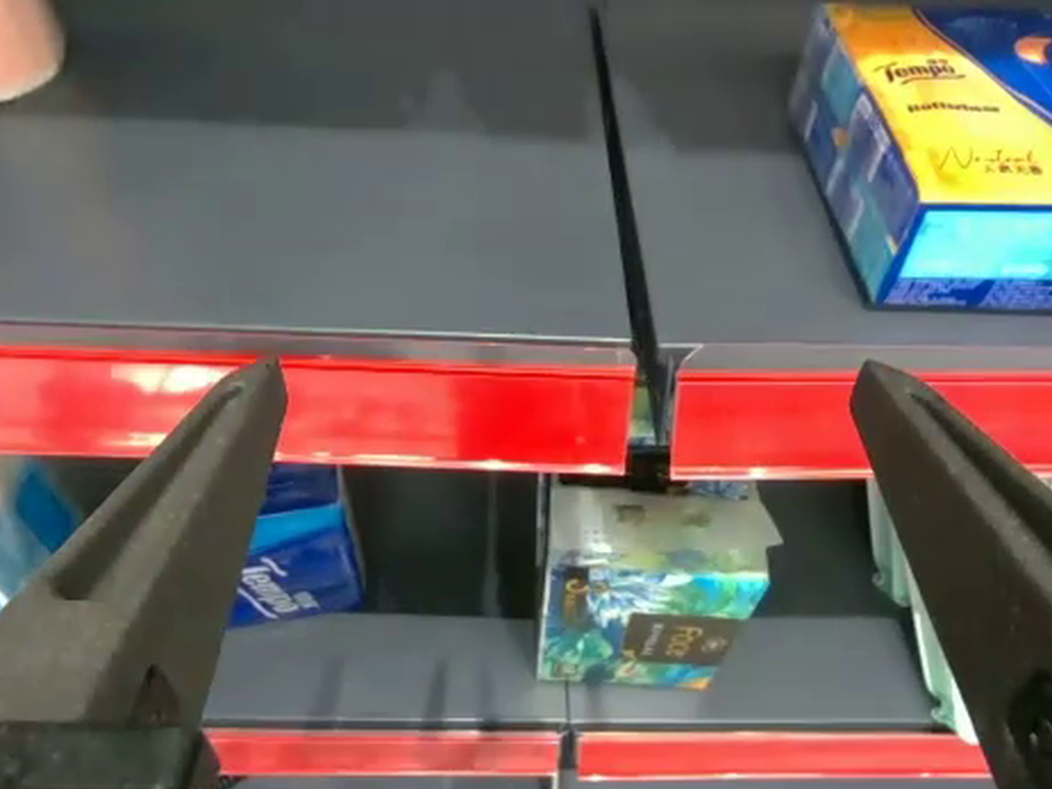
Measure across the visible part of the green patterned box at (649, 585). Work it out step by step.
Physical size: about 13.3 cm
Opposite edges: (545, 579), (763, 592)
Size in pixels = sqrt((763 - 545)^2 + (592 - 579)^2) = 218 px
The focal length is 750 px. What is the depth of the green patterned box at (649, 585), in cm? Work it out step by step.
Distance = focal length * physical size / size in pixels = 750 * 13.3 / 218 = 45.8 cm
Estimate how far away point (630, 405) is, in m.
0.260
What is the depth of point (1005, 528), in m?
0.089
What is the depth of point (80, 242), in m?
0.286
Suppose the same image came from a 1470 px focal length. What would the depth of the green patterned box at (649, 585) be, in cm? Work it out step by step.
Distance = focal length * physical size / size in pixels = 1470 * 13.3 / 218 = 89.7 cm
